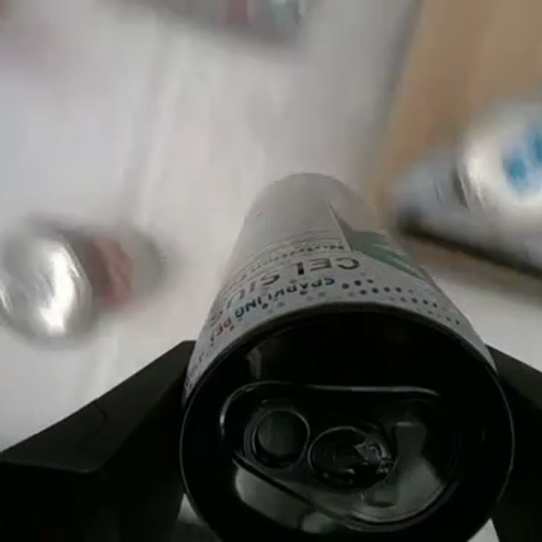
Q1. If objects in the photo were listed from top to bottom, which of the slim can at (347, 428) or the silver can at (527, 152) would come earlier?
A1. The silver can

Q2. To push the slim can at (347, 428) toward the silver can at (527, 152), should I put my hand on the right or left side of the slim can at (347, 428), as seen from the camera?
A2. Left

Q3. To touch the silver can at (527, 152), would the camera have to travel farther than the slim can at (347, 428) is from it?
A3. Yes

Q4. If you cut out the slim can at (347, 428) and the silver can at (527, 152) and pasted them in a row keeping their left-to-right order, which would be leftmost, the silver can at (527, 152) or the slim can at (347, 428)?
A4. The slim can

